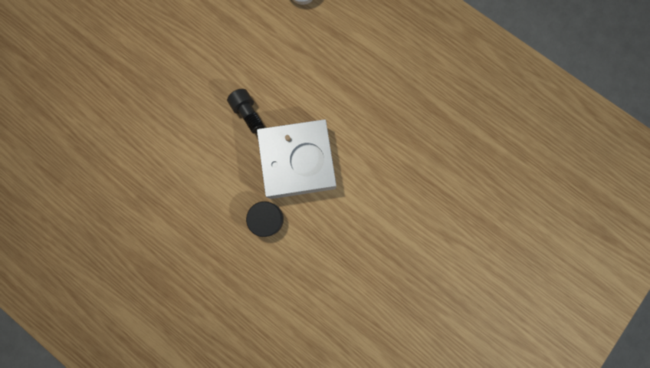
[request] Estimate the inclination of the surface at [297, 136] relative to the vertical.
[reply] roughly 90°
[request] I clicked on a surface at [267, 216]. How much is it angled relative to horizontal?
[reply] roughly 0°
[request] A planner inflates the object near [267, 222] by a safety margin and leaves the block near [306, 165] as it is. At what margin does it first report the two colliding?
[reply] roughly 5 millimetres
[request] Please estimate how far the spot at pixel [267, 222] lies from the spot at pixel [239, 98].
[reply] roughly 166 millimetres
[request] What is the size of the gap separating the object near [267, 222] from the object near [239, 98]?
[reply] roughly 93 millimetres
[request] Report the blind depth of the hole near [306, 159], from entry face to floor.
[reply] roughly 6 millimetres
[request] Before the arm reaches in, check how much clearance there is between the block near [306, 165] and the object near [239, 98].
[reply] roughly 5 millimetres
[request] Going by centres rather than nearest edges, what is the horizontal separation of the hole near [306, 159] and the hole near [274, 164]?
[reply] roughly 41 millimetres
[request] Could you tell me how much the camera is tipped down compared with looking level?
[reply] roughly 82°
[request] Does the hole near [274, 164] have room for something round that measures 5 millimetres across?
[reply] yes
